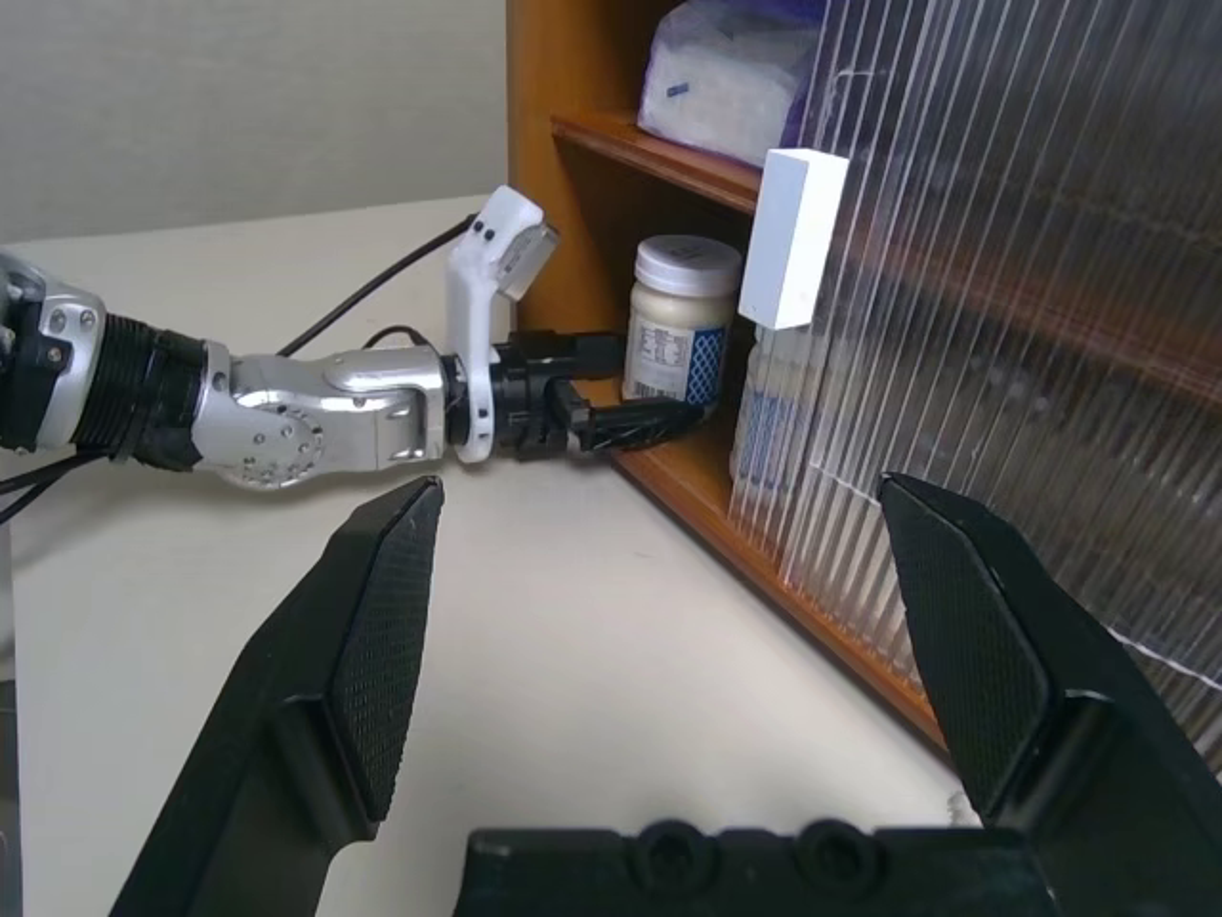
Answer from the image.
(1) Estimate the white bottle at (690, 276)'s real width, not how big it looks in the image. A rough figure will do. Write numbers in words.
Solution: five centimetres
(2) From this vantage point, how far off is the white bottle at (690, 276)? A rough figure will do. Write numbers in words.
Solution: thirty-five centimetres
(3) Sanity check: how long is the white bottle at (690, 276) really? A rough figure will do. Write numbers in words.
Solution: eight centimetres
